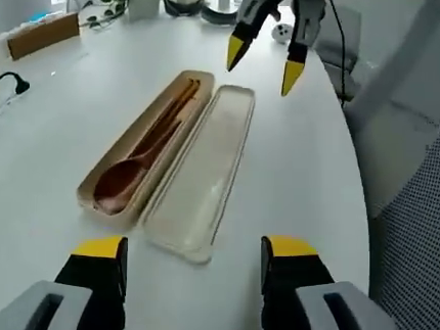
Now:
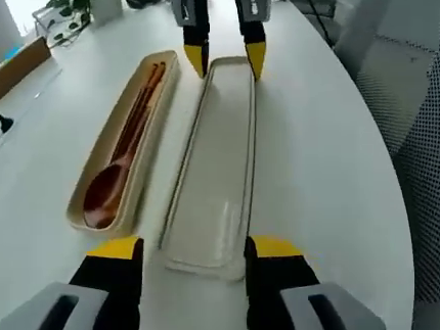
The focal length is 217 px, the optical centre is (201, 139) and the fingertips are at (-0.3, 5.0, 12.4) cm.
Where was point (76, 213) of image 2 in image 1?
[86, 192]
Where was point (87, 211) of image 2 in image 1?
[98, 197]
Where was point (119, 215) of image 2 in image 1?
[127, 208]
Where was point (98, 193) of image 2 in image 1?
[113, 183]
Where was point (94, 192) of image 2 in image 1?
[108, 181]
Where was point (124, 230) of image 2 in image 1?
[126, 223]
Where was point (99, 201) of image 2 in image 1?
[112, 192]
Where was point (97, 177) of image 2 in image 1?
[113, 167]
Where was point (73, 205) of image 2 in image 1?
[85, 185]
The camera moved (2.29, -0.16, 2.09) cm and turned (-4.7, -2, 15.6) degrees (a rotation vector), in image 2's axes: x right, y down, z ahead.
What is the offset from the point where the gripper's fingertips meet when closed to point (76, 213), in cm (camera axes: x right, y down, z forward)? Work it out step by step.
Same point in image 1: (86, 192)
Lens distortion: too large to triangulate
Estimated depth: about 13.8 cm
Right of the camera: about -9.5 cm
Down from the camera: about 5.6 cm
From the fingertips = (right, down, depth) - fingertips = (-9.5, 5.6, 13.8) - (-0.3, 5.0, 12.4) = (-9.2, 0.6, 1.4) cm
Between the fingers? no
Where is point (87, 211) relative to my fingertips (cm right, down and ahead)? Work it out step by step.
Same point in image 1: (98, 197)
Lens distortion: too large to triangulate
Estimated depth: about 13.5 cm
Right of the camera: about -8.2 cm
Down from the camera: about 5.3 cm
From the fingertips = (right, down, depth) - fingertips = (-8.2, 5.3, 13.5) - (-0.3, 5.0, 12.4) = (-7.9, 0.3, 1.1) cm
Between the fingers? no
